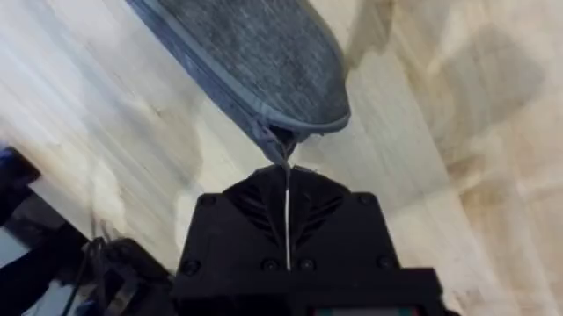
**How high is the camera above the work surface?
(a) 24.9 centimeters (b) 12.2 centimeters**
(a)

